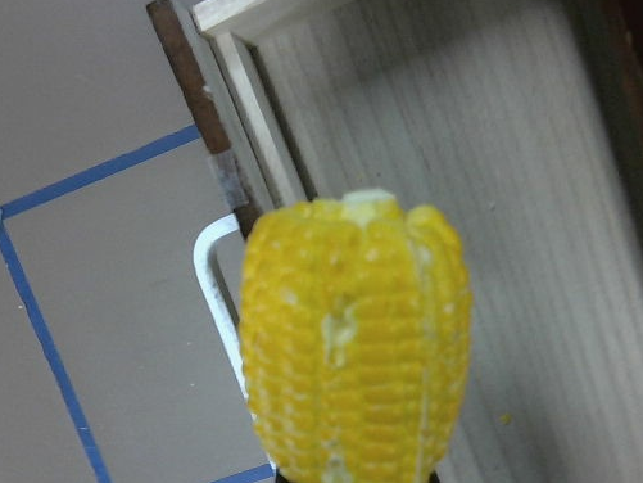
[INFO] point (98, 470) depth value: 17.0 inches.
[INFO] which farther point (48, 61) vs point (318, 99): Point (48, 61).
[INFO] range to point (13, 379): 16.9 inches.
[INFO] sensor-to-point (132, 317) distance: 16.5 inches.
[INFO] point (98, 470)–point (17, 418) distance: 2.8 inches.
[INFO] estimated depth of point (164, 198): 16.1 inches.
